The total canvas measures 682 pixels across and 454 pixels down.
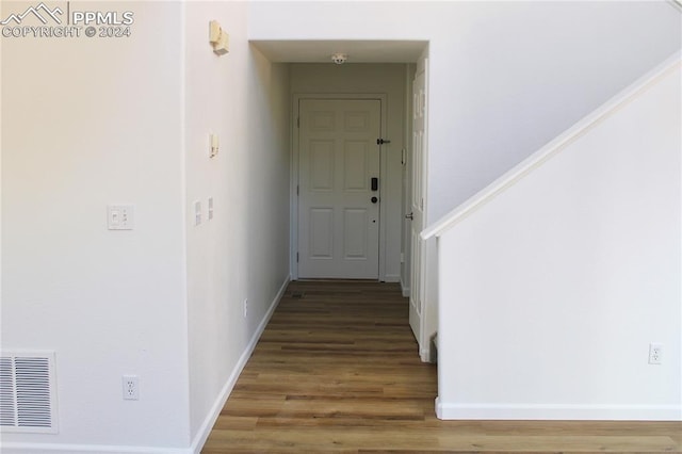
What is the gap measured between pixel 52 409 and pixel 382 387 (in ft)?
5.93

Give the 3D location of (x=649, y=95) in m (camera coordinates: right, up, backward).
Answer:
(1.52, 0.65, -2.96)

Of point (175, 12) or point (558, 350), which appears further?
point (558, 350)

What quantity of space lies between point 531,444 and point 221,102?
2324 mm

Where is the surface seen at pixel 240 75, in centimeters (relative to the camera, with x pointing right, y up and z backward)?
(-62, 93, -370)

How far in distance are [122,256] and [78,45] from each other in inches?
35.1

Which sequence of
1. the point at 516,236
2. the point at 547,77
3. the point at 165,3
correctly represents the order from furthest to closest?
the point at 547,77 > the point at 516,236 > the point at 165,3

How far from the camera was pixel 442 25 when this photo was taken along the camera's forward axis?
3854 mm

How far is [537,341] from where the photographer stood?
3107 mm

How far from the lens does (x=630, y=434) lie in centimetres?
301

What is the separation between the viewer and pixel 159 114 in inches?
98.5

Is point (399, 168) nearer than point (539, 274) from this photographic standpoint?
No

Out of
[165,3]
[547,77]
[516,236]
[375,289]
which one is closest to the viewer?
[165,3]

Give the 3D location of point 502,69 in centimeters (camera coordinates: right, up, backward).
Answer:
(104, 101, -389)

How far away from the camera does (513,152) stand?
394cm

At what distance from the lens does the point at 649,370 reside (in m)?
3.12

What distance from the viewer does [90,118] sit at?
2.51 metres

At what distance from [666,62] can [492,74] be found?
45.5 inches

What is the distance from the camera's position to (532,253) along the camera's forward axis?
10.1 feet

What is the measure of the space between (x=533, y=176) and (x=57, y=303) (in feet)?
7.58

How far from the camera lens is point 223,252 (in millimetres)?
3291

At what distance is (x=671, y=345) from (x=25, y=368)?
3123 millimetres

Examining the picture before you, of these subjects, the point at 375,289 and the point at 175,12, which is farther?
the point at 375,289
